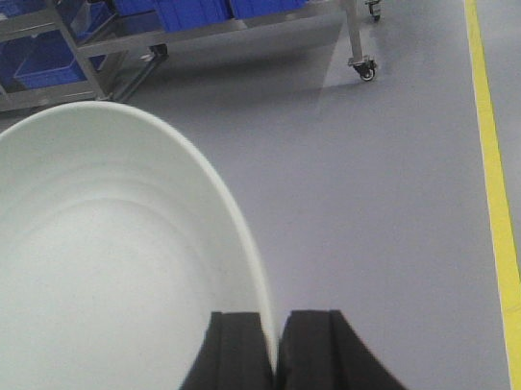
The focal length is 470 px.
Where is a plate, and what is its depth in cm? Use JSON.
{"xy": [111, 240], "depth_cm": 18.3}
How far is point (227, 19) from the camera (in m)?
2.057
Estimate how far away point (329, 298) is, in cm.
134.5
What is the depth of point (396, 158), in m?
1.689
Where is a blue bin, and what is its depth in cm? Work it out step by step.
Position in the image: (179, 14)
Edges: (159, 15), (230, 15)
Size in the image = 230 − 159 = 71 px
Physical size ≈ 32.2 cm
Distance = focal length × physical size / size in the image = 470 × 32.2 / 71 = 213.2 cm
